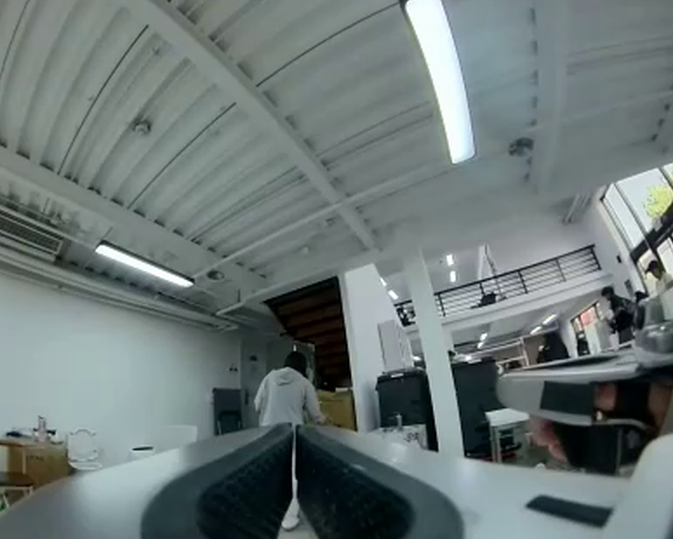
Depth of the spot at [296, 87] from the viewer (m)?
1.58 meters
Depth of the spot at [213, 252] from the viewer (m)?
3.06 meters
Depth of the spot at [367, 428] from the viewer (m)?
2.69 meters
